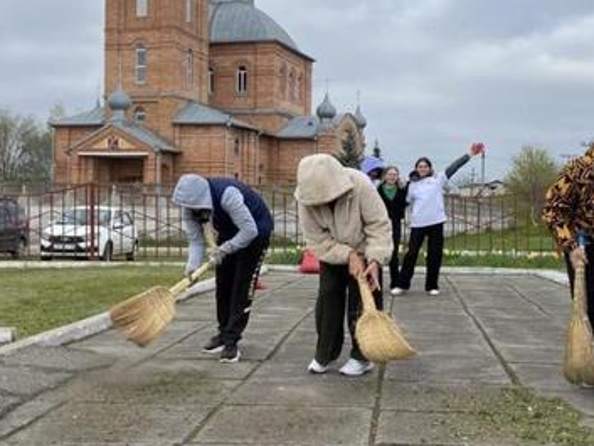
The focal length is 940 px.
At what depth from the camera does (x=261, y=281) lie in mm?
13710

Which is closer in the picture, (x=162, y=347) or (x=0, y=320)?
(x=162, y=347)

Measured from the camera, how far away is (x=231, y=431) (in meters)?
4.76

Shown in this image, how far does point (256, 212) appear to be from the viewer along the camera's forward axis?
7.00 metres

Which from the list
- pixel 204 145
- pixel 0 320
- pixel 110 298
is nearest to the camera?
pixel 0 320

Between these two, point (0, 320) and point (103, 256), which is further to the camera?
point (103, 256)

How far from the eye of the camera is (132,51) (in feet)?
208

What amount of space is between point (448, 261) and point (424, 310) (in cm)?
799

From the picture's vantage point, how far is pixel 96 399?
5.60 m

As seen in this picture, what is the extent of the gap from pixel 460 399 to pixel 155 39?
59500 mm

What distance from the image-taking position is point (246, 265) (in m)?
6.96

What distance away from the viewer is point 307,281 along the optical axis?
1381 centimetres

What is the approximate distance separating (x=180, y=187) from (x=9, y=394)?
6.13 feet

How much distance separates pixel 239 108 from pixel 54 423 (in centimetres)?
6671

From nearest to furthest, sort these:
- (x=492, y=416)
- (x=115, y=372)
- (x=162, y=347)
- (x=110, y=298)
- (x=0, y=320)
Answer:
(x=492, y=416)
(x=115, y=372)
(x=162, y=347)
(x=0, y=320)
(x=110, y=298)

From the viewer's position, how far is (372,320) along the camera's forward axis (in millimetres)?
5915

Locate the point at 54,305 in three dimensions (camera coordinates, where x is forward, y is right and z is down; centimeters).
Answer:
(1074, -274, 93)

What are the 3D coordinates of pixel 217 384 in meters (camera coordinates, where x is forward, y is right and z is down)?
(6.03, -0.50, 1.03)

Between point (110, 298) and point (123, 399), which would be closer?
point (123, 399)

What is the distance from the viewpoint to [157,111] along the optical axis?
207ft

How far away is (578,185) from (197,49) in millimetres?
62314

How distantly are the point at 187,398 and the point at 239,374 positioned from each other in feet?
2.68

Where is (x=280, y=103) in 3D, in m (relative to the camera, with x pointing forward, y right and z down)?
(71.57, -1.27, -9.12)
